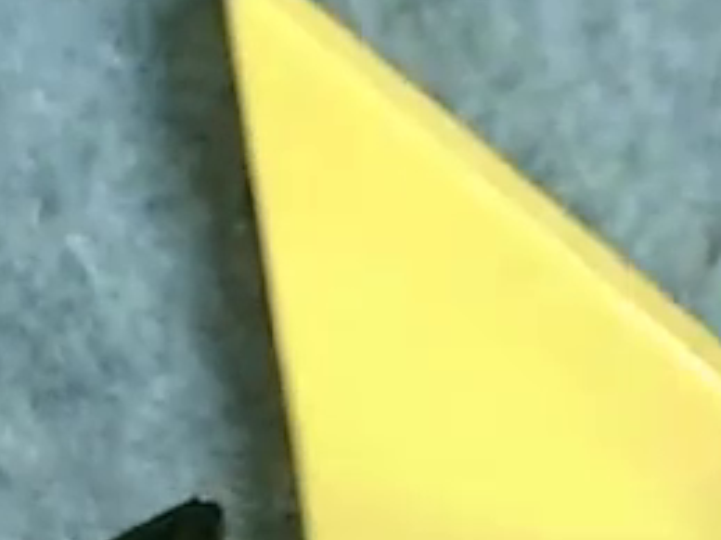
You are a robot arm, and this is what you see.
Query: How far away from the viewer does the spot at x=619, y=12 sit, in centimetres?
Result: Depth: 9.9 cm.
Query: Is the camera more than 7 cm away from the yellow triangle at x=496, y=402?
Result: yep
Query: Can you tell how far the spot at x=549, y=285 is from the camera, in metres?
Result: Roughly 0.103 m.
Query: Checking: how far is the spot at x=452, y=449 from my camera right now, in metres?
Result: 0.112 m, roughly.
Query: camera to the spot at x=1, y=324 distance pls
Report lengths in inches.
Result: It's about 4.7 in away.
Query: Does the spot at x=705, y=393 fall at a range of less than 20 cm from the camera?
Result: yep
